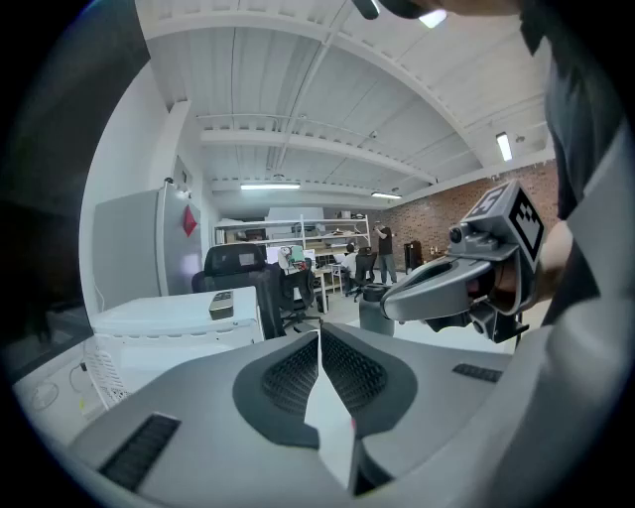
closest to cam between pixel (426, 138) and pixel (251, 193)? Format: JSON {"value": "pixel (426, 138)"}
In the actual world, pixel (439, 149) is how far from pixel (426, 138)? Give it in m. Format: JSON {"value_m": 0.61}
Work out how far pixel (363, 121) is from the camera's viewpoint. Give it in m. Format: JSON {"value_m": 1.76}
Relative to the camera, is pixel (268, 116) nearer than pixel (415, 139)? Format: JSON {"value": true}
How long would a straight line from pixel (330, 254) to pixel (268, 116) be? Give it in m. Format: JSON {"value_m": 3.01}
Find the distance between pixel (251, 193) and pixel (363, 121). Give it in m. Format: JSON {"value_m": 2.84}
